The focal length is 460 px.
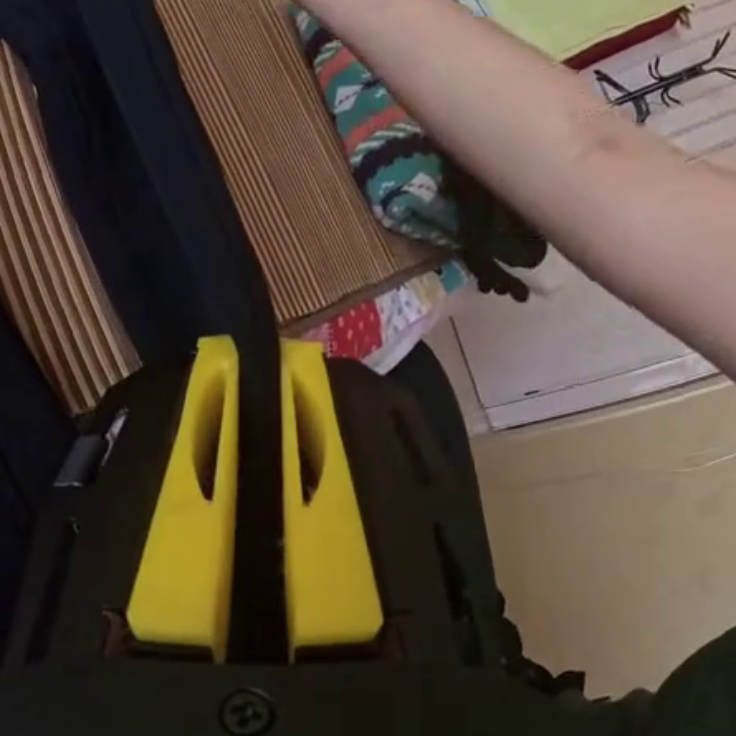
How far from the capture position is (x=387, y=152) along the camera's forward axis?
47.2 centimetres

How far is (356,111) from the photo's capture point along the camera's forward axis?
47.8 centimetres

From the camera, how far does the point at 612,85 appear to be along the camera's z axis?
5.622ft

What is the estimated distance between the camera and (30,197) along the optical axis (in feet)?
0.56

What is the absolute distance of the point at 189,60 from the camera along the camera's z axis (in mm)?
295
